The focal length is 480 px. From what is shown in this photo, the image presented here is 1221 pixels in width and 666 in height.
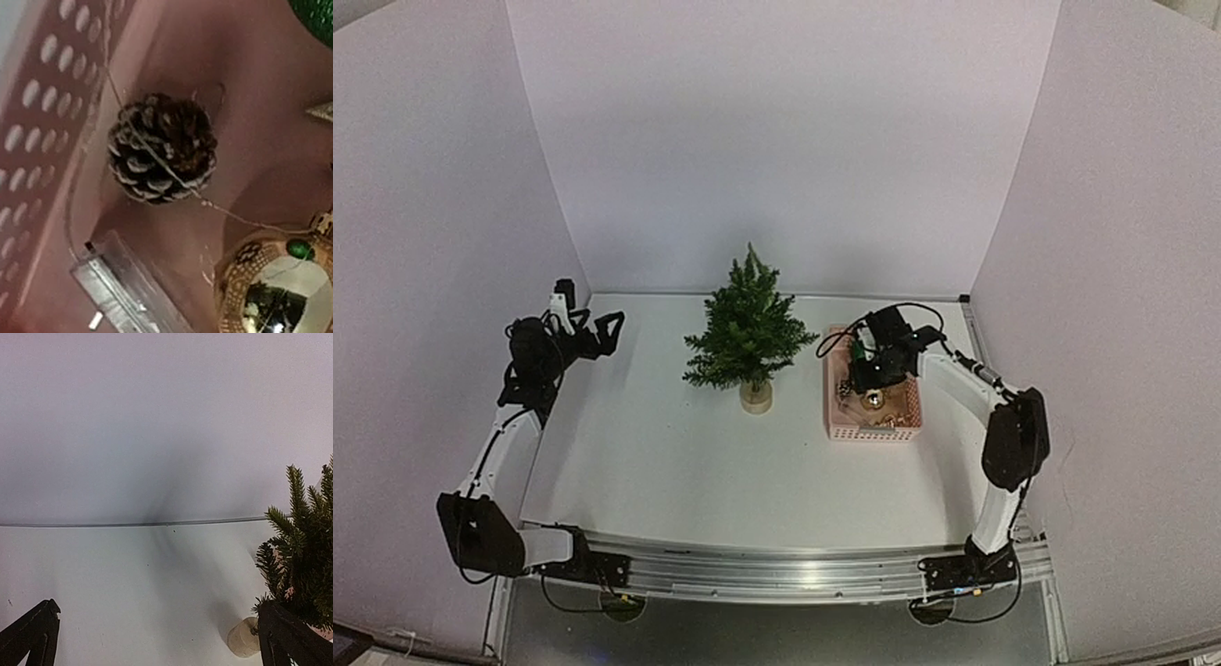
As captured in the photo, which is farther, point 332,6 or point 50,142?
point 50,142

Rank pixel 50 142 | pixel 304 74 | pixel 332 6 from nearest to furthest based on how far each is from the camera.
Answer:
pixel 332 6, pixel 50 142, pixel 304 74

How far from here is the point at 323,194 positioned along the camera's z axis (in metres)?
0.20

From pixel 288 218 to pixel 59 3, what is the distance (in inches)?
5.12

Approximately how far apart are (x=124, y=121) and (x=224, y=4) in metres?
0.07

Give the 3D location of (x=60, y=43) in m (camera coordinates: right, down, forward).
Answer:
(-0.034, -0.040, 0.148)

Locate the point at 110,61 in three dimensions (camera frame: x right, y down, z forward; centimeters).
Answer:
(-2.5, -4.6, 20.7)

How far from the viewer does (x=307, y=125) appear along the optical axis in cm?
20.1

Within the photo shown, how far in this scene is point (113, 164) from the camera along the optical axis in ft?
0.59

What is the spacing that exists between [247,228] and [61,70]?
0.10 m

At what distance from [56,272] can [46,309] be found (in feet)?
0.07

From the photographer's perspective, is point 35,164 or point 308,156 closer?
point 35,164

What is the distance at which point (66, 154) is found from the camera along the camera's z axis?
20.0cm

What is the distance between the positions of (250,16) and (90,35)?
7.5cm

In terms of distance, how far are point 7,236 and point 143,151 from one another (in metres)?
0.06

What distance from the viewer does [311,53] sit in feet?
0.66

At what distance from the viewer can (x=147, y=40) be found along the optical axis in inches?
8.11

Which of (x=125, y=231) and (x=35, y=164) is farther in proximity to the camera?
(x=125, y=231)

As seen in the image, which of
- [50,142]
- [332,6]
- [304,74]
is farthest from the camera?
[304,74]

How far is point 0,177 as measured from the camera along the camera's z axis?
0.477 ft

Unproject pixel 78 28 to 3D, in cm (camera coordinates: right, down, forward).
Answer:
(-3.0, -4.7, 15.6)

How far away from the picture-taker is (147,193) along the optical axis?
17.5 cm

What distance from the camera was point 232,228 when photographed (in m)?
0.21
